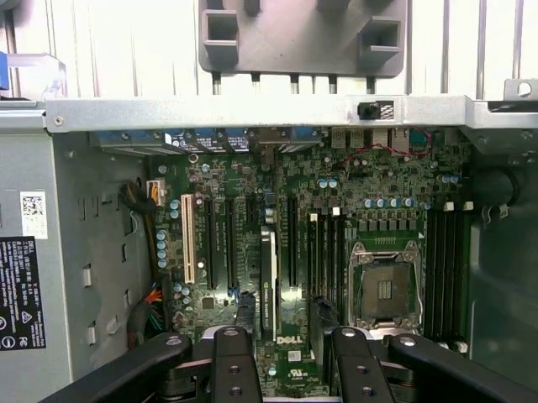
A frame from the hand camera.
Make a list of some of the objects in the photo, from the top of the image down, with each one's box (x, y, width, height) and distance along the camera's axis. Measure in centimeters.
1. gray plastic part: [198, 0, 210, 77]; 33.4 cm
2. green motherboard: [150, 128, 321, 269]; 32.7 cm
3. white PCI slot: [181, 195, 15, 89]; 31.4 cm
4. black RAM slot: [287, 197, 11, 89]; 32.2 cm
5. black RAM slot: [225, 199, 14, 90]; 33.2 cm
6. black RAM slot: [204, 201, 14, 89]; 32.1 cm
7. black RAM slot: [424, 210, 16, 129]; 34.4 cm
8. black PCI slot: [424, 211, 42, 132]; 34.3 cm
9. black RAM slot: [441, 212, 17, 129]; 34.1 cm
10. black RAM slot: [451, 212, 14, 126]; 33.7 cm
11. black RAM slot: [434, 213, 13, 128]; 33.8 cm
12. black RAM slot: [325, 216, 11, 87]; 33.5 cm
13. black RAM slot: [315, 216, 12, 80]; 33.0 cm
14. black RAM slot: [335, 217, 12, 107]; 33.6 cm
15. black RAM slot: [307, 221, 12, 80]; 33.6 cm
16. CPU socket: [348, 241, 75, 90]; 34.2 cm

